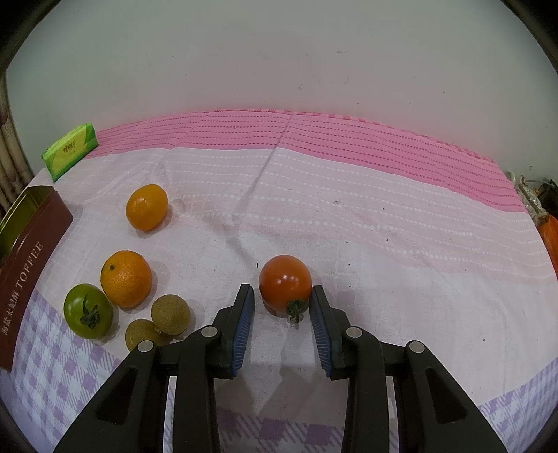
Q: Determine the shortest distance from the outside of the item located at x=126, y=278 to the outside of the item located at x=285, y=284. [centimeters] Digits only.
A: 7.3
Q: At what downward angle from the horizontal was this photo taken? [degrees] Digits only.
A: 48
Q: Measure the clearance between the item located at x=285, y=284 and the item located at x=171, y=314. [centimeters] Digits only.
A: 4.1
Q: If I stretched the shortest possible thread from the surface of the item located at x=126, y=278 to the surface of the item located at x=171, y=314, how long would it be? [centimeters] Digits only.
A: 1.9
